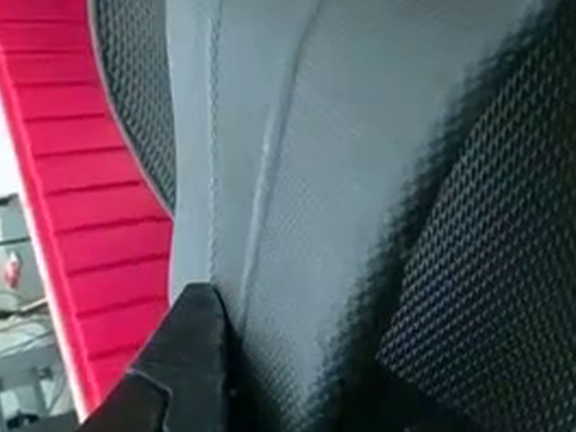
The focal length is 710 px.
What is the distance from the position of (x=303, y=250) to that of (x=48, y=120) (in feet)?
1.687

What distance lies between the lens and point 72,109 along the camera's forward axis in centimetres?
56.4

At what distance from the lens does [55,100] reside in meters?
0.558

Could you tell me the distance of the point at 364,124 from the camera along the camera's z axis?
7.3 centimetres

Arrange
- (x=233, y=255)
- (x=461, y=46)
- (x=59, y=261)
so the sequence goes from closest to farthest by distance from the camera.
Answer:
1. (x=461, y=46)
2. (x=233, y=255)
3. (x=59, y=261)

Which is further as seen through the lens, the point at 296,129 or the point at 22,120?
the point at 22,120

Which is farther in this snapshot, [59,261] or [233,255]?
[59,261]

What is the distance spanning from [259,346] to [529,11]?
0.048 meters

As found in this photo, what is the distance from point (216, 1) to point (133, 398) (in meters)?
0.066

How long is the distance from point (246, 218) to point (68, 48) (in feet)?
1.785

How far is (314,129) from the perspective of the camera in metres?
0.081

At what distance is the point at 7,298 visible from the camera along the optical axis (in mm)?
3161

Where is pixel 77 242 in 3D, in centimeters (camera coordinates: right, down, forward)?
(-16.2, 2.0, 52.4)

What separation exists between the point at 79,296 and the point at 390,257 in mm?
464

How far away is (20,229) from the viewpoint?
2957 mm

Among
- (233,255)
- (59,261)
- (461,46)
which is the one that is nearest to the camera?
(461,46)

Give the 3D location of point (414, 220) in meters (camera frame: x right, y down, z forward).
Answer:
(0.011, 0.000, 0.067)

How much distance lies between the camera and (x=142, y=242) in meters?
0.560

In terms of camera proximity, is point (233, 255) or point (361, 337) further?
point (233, 255)

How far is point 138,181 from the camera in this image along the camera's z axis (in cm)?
57.7

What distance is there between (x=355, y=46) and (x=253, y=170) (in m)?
0.024

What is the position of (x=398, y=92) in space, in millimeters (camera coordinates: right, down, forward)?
(10, -12, 70)

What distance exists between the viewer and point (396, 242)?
68 millimetres
